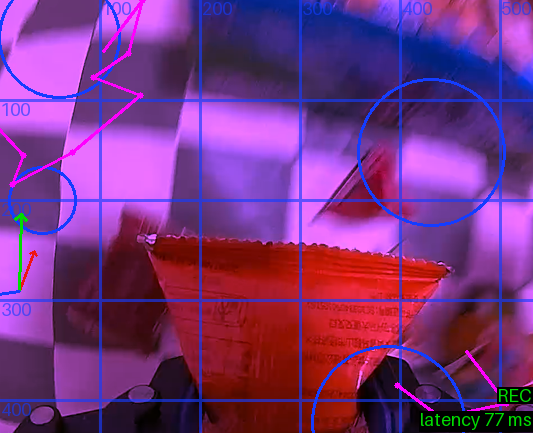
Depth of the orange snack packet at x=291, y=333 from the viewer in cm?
7.5 centimeters
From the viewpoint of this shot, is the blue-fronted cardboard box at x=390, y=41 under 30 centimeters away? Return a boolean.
true
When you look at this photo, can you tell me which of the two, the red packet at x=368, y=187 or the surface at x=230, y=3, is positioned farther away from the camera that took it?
the red packet at x=368, y=187
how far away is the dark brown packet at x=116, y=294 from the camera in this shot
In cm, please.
18.5 centimeters
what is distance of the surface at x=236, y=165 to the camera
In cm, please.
20.0 centimeters
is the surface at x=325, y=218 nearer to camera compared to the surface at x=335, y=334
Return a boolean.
false
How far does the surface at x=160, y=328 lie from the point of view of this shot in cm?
19.1 centimeters
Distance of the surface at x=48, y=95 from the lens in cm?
18.1 centimeters
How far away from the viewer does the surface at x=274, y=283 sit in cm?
7.4 centimeters
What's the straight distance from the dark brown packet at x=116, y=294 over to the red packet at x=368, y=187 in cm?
16.5 centimeters
